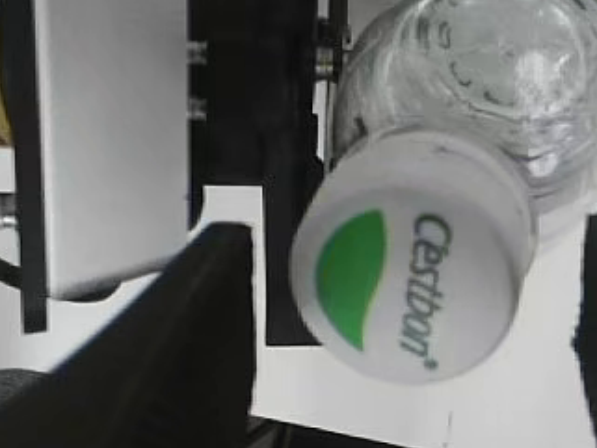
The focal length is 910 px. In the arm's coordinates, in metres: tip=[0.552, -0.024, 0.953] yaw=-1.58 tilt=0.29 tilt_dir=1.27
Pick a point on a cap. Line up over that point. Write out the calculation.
Cap: pixel (410, 281)
Where the gripper would land: (420, 285)
Gap right in the picture ≈ -0.001 m
Gap up in the picture ≈ 0.001 m
Picture right, in the arm's axes = (cos(yaw), sin(yaw)) = (cos(-1.58), sin(-1.58)) = (-0.009, -1.000)
Picture up, in the arm's axes = (-sin(yaw), cos(yaw)) = (1.000, -0.009)
Move = gap right × picture right + gap up × picture up = -0.001 × (-0.009, -1.000) + 0.001 × (1.000, -0.009) = (0.001, 0.001) m
Goal = tip + move = (0.552, -0.024) + (0.001, 0.001) = (0.553, -0.023) m
Distance to move = √(0.001² + 0.001²) = 0.001 m
Lined up before the move (within 0.02 m)? 0.001 < 0.02, so yes
